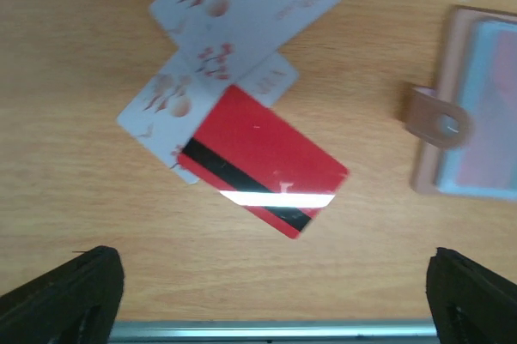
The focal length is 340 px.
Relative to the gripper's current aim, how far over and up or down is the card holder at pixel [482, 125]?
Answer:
4.5 inches to the right / 0.1 inches up.
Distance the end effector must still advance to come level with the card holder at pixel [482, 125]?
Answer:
Approximately 4.1 inches.
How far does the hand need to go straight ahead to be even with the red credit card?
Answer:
Approximately 3.8 inches.
